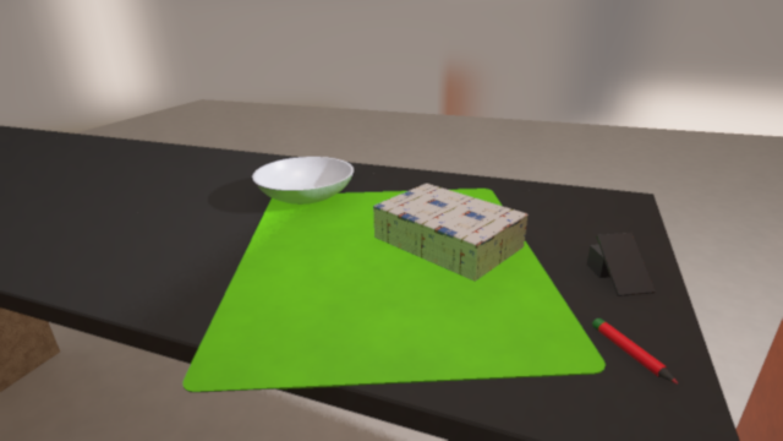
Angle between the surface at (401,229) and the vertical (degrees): 0 degrees
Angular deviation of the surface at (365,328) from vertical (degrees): 90 degrees
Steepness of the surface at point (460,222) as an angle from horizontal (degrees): 0 degrees
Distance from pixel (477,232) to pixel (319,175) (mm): 373 mm
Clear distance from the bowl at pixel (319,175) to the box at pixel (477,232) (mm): 113 mm
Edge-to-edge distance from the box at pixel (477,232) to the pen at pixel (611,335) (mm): 130 mm
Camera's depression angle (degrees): 25 degrees
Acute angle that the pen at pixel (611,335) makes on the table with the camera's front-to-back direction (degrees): 23 degrees
